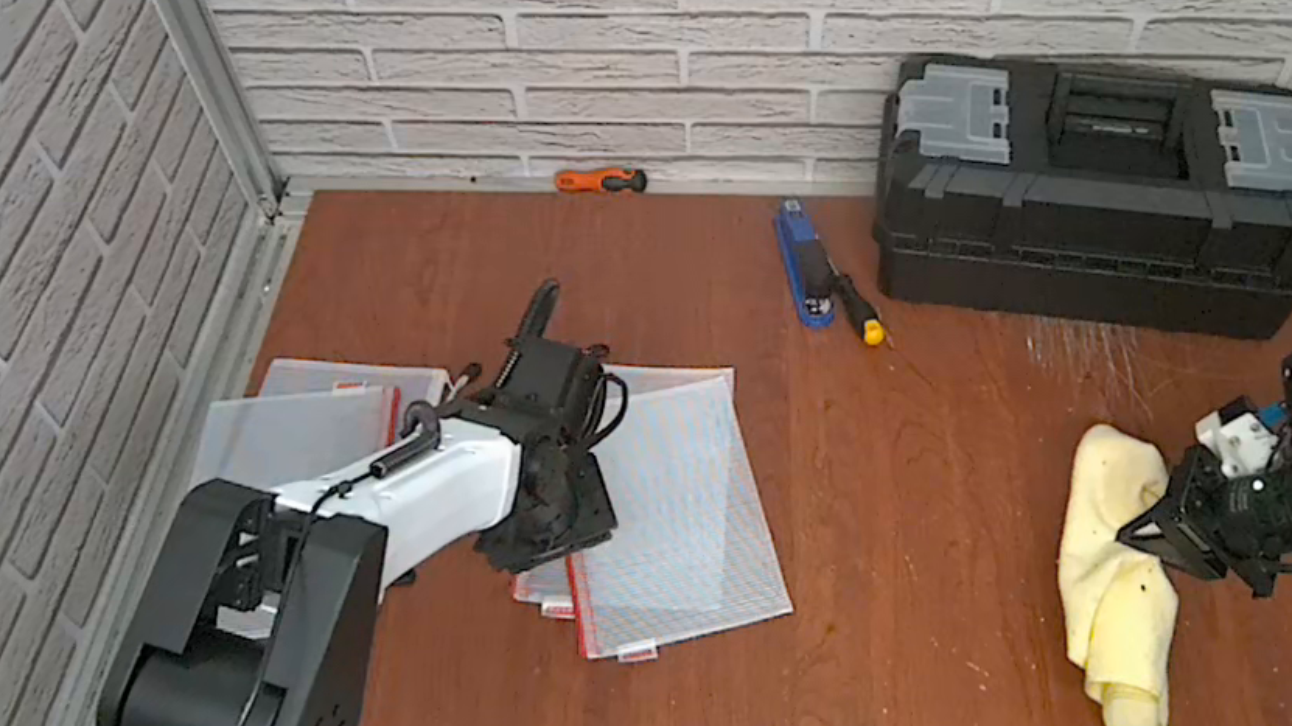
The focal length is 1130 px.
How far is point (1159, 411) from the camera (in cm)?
106.1
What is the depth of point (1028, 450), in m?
1.030
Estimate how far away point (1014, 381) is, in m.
1.079
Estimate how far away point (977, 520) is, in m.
0.985
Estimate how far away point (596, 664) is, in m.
0.893
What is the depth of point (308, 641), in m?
0.480
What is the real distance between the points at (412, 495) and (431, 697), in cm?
38.1
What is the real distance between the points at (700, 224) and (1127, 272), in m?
0.443
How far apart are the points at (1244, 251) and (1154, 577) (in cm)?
32.9
